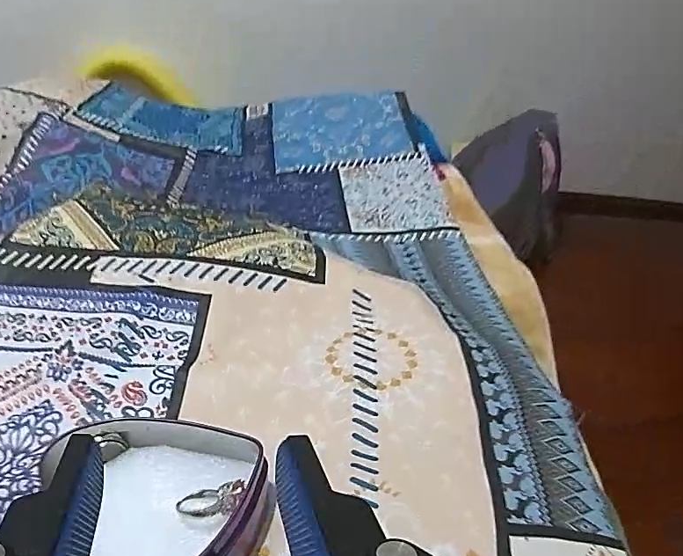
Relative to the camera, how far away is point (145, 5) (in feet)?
4.128

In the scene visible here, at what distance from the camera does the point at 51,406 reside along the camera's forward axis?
266 mm

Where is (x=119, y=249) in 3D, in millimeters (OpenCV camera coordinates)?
(-158, -22, 368)

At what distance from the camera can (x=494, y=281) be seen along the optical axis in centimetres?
53.3

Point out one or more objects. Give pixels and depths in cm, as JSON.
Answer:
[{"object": "stone", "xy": [214, 498], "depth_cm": 20.7}]

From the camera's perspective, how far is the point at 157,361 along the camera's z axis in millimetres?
314

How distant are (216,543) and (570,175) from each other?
180.2 centimetres

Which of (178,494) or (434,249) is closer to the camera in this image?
(178,494)

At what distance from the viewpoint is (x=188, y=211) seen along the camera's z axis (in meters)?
0.426

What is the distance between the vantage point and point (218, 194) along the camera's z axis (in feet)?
2.133

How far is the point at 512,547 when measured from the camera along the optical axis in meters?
0.219

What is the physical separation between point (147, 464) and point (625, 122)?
186.1 centimetres

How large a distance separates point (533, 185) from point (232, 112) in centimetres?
84.4

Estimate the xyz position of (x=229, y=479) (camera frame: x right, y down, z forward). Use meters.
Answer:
(-0.045, 0.086, 0.217)

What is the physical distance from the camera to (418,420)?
0.281 m

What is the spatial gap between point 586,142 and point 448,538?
1.723m

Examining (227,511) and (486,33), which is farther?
(486,33)

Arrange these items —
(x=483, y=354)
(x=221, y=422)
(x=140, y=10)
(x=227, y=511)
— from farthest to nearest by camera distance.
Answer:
(x=140, y=10)
(x=483, y=354)
(x=221, y=422)
(x=227, y=511)
